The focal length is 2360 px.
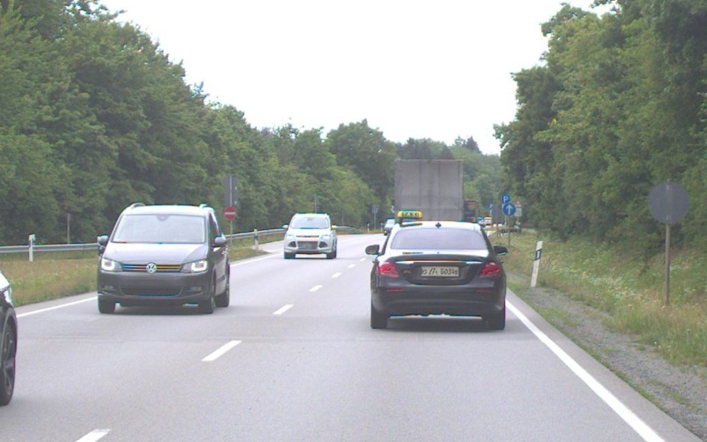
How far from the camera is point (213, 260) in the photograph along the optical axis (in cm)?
3779

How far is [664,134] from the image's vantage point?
66.3m

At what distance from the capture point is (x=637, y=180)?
70.2 meters

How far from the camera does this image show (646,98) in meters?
67.7

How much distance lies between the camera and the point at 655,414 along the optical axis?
17.9 meters

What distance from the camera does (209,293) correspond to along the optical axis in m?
37.7
